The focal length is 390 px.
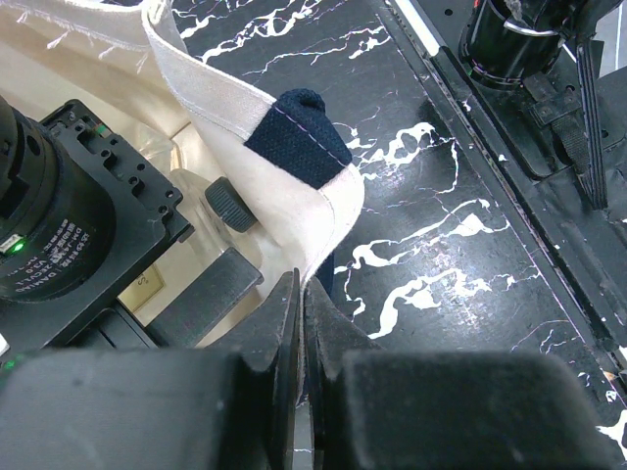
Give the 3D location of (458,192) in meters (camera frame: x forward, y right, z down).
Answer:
(0.279, 0.111, -0.033)

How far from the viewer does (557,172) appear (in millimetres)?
271

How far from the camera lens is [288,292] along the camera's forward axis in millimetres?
122

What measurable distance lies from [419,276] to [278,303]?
0.182m

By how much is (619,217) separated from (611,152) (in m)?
0.047

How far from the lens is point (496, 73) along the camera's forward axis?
0.901ft

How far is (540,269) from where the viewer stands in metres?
0.260

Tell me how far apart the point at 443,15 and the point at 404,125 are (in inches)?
3.91

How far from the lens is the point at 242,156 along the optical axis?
16.2cm

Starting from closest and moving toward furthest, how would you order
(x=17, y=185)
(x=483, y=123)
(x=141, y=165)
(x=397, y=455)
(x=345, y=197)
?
(x=397, y=455) < (x=17, y=185) < (x=345, y=197) < (x=141, y=165) < (x=483, y=123)

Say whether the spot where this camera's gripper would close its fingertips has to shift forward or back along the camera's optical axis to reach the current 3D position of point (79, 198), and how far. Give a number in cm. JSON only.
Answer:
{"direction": "back", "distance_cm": 2.1}

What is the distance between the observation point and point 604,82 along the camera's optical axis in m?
0.276

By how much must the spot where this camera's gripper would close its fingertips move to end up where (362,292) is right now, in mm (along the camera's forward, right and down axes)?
(125, 42, 20)

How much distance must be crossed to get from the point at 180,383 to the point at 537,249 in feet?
0.942

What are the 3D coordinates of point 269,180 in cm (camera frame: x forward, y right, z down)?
(16.7, -1.6, -2.5)

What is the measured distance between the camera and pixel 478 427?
29 millimetres

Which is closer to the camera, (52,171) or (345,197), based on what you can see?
(52,171)

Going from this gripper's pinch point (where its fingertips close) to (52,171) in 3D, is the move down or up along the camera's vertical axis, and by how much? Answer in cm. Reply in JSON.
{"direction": "up", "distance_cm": 3.9}

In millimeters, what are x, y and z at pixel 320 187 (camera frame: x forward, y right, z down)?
(151, 6, -20)

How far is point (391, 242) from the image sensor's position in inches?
10.96

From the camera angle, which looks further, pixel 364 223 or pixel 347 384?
pixel 364 223

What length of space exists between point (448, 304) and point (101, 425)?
10.34 inches

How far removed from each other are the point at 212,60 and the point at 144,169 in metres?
0.207

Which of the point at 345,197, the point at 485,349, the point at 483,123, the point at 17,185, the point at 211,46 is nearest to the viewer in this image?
the point at 17,185

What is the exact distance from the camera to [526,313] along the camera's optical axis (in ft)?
0.839

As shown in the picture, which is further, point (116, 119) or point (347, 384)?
point (116, 119)

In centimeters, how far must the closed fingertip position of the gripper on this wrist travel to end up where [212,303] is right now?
4.4
